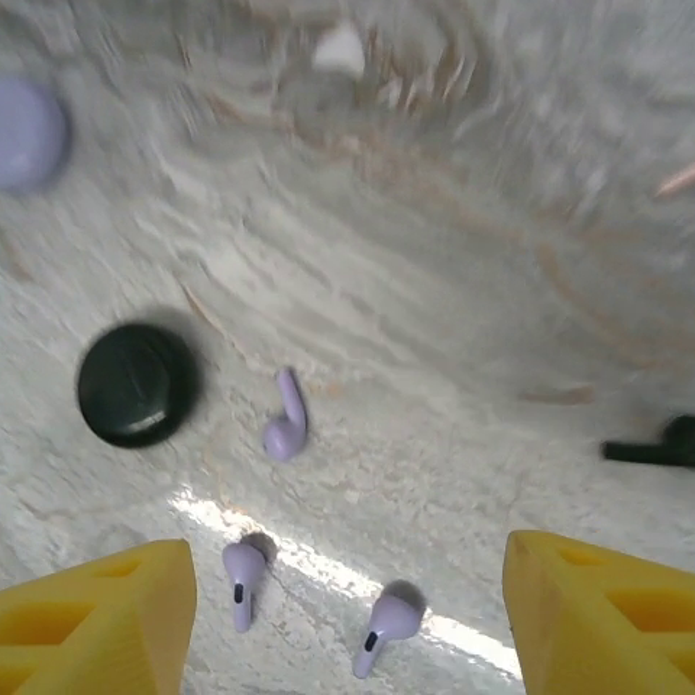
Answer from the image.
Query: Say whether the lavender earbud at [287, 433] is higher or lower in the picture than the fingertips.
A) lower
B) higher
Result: B)
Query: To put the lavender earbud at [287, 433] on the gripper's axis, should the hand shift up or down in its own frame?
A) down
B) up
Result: A)
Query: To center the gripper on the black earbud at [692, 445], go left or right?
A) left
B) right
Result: B)
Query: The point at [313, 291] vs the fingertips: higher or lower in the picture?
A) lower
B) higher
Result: B)
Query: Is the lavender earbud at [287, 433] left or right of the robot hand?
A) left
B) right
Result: A)
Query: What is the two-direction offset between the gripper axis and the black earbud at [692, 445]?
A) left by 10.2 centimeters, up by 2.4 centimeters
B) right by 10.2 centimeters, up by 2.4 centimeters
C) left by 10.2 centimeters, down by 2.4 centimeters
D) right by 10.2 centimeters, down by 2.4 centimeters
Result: D)
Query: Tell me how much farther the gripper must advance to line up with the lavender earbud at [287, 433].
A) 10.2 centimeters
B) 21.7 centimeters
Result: A)
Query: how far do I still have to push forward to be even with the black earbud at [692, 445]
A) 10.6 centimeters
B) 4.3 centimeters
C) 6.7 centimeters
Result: C)
